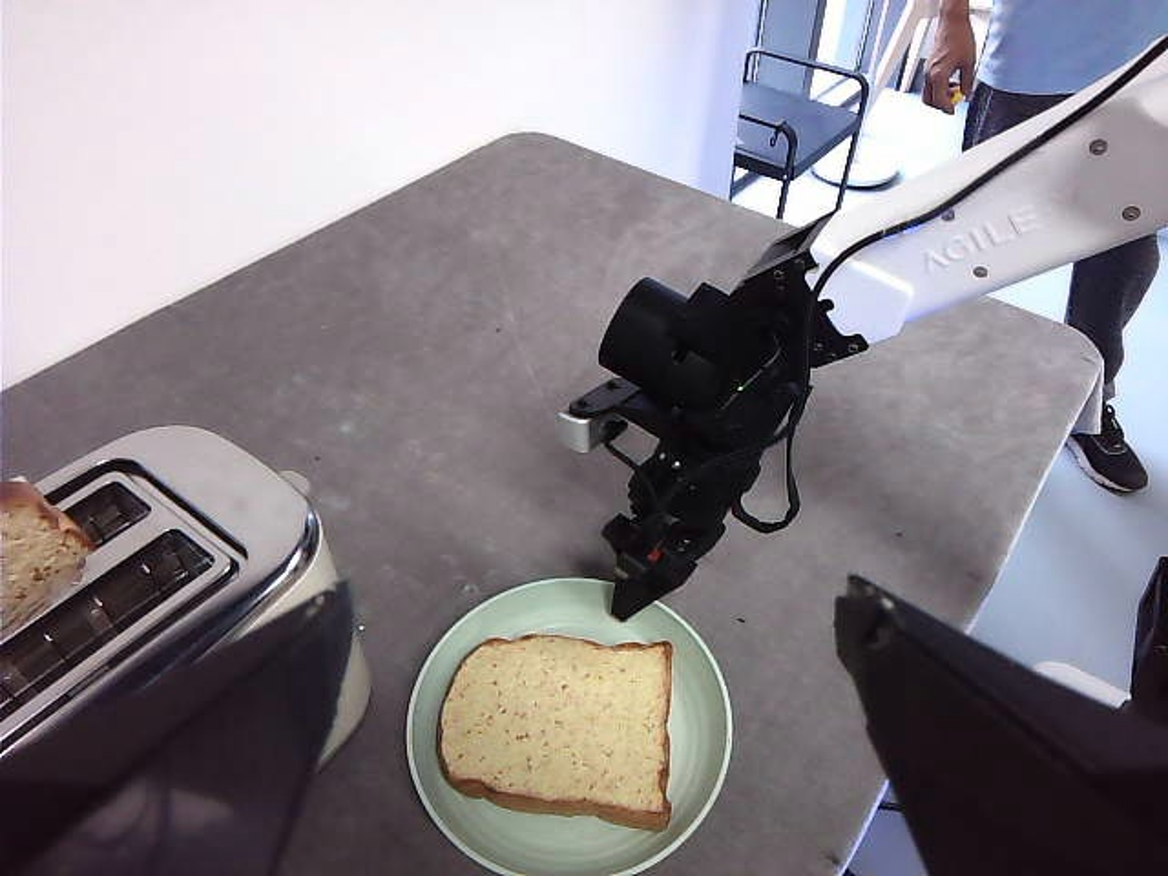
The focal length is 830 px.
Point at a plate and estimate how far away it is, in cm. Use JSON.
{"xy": [513, 844], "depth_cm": 47.7}
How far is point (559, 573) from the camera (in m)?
0.624
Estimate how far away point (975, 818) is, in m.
0.095
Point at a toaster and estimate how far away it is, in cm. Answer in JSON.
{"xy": [208, 539], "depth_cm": 41.6}
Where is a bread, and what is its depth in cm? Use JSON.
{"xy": [553, 721], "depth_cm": 51.9}
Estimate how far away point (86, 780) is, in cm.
7.5
